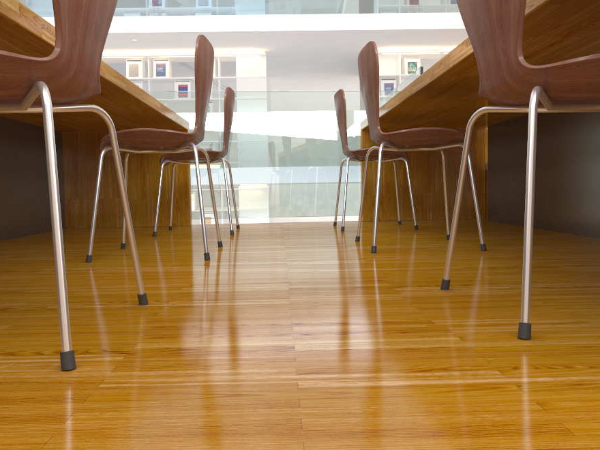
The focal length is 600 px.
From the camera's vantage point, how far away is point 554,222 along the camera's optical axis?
273cm

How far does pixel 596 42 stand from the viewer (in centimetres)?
148

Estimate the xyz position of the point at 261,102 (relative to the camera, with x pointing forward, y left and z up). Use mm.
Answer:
(3656, 234, 742)

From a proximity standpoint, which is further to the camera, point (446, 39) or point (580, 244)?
point (446, 39)

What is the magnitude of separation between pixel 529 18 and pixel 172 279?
38.7 inches

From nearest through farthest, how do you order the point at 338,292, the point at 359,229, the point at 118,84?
the point at 338,292 → the point at 118,84 → the point at 359,229

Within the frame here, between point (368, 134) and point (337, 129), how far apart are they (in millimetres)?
192

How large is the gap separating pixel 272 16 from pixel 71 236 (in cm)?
609

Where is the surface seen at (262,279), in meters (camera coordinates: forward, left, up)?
(1.43, 0.09, -0.13)

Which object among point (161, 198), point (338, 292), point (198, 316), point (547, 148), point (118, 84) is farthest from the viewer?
point (161, 198)

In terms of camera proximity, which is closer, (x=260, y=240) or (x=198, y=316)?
(x=198, y=316)

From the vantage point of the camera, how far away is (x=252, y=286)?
1.34 meters

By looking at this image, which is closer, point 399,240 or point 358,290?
point 358,290

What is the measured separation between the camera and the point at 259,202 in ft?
12.1

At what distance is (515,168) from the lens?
317 cm

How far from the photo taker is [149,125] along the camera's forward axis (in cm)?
321

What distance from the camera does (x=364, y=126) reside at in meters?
3.55

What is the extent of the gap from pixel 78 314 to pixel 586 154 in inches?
82.9

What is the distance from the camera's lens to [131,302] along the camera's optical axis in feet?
3.85

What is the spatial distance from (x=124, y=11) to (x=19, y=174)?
19.8ft

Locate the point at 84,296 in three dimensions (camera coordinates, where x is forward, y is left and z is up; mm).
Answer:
(1240, 443, -148)

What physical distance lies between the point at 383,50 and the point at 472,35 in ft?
28.6

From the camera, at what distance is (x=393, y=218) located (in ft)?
12.2
